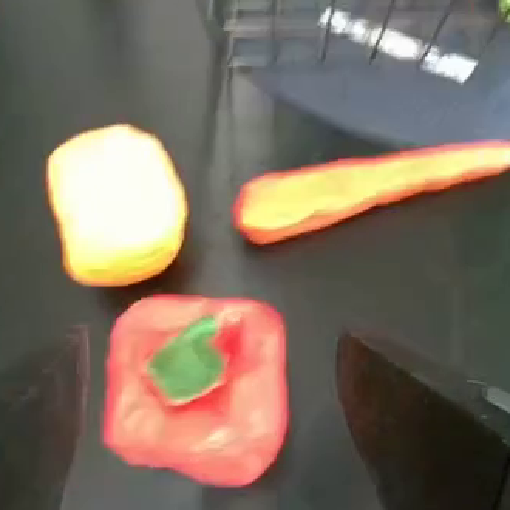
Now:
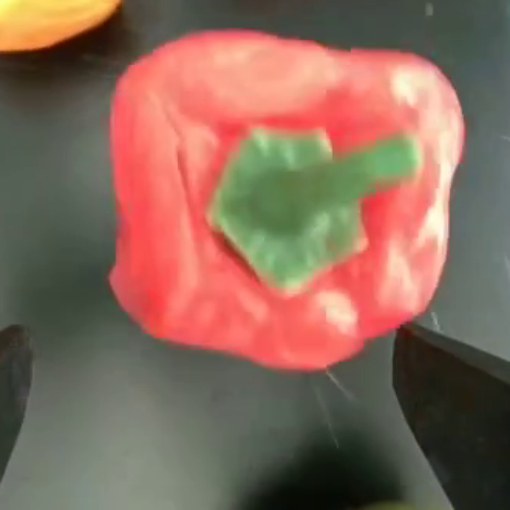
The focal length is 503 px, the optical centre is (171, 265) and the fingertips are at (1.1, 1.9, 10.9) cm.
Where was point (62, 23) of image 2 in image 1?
[139, 273]
